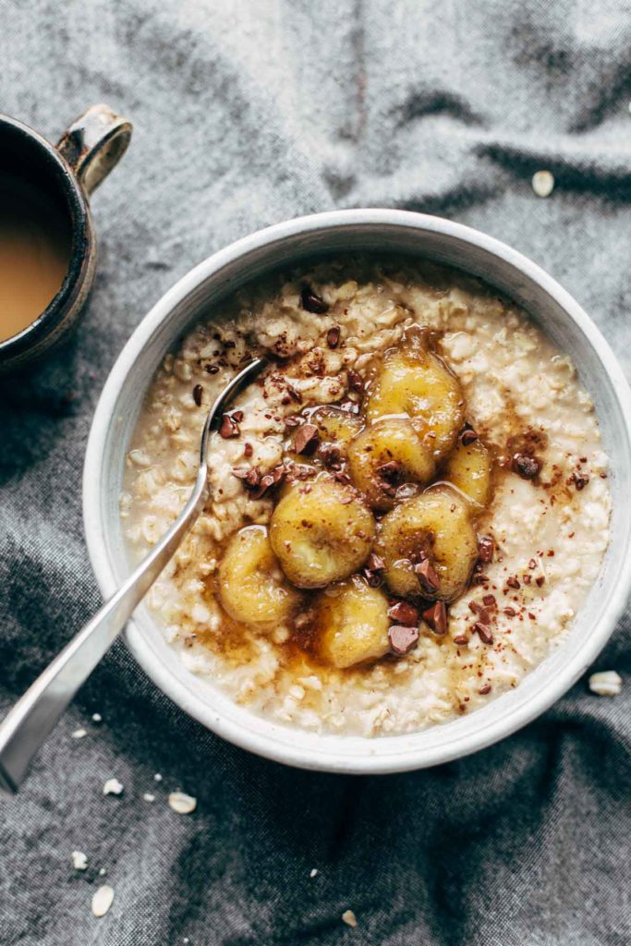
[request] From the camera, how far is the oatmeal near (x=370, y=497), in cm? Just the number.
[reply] 41.9
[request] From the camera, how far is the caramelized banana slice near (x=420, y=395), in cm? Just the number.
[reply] 41.8
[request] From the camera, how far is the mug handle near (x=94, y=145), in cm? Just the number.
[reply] 42.9
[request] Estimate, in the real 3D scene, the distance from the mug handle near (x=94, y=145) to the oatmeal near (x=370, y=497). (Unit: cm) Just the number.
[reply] 13.1
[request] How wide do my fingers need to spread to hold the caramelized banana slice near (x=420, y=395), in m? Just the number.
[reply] 0.027
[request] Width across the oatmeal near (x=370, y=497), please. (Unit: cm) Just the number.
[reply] 13.9
